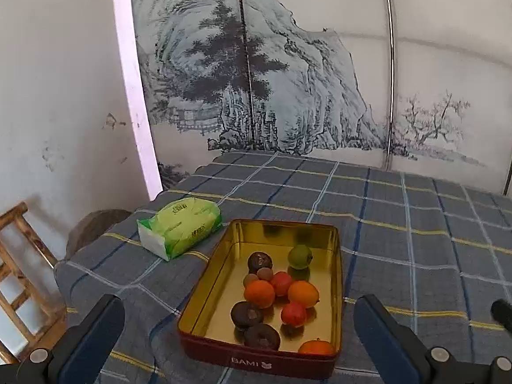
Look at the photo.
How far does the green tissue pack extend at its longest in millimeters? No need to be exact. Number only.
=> 154
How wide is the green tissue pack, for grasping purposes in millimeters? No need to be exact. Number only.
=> 84
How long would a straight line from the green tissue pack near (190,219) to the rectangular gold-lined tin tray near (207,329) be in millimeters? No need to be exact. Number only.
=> 206
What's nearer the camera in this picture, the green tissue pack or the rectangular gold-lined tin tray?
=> rectangular gold-lined tin tray
